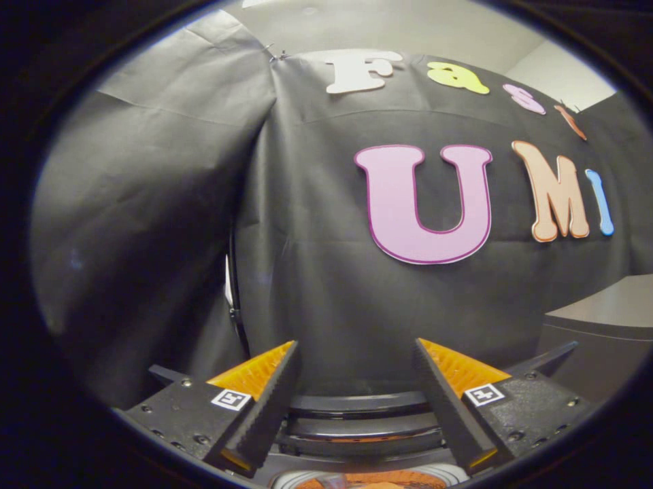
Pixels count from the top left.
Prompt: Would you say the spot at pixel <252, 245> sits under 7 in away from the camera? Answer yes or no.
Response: No

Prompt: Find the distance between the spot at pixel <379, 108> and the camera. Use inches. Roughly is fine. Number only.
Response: 17

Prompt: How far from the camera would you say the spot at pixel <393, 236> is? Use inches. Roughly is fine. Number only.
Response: 15

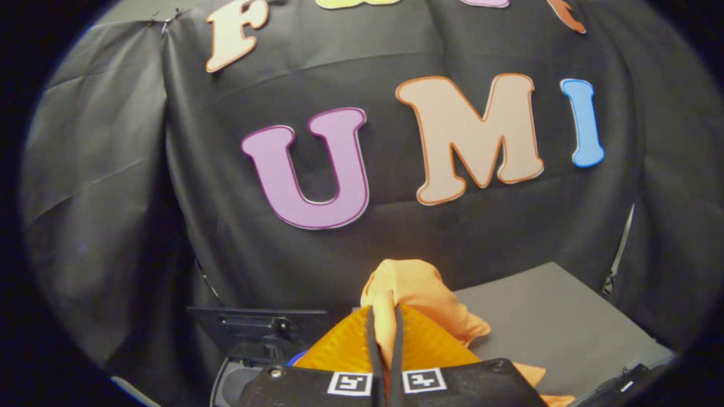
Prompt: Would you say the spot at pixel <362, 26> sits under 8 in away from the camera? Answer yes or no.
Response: No

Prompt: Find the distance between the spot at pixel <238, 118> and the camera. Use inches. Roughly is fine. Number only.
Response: 21

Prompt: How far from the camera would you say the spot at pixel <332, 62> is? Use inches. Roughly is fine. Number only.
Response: 18

